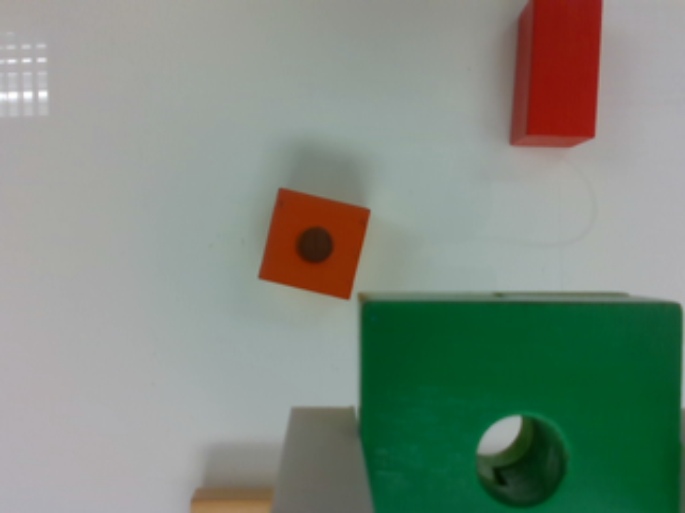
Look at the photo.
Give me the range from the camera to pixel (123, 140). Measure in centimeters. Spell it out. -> Twenty-nine centimetres.
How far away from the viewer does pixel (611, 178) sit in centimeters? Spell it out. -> Twenty-nine centimetres.
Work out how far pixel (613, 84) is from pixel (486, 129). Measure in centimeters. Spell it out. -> Six centimetres.
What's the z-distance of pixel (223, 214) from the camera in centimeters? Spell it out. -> Twenty-nine centimetres.
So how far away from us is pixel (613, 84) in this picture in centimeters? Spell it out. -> Twenty-nine centimetres.
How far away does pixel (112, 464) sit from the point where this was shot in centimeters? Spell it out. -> Twenty-nine centimetres.
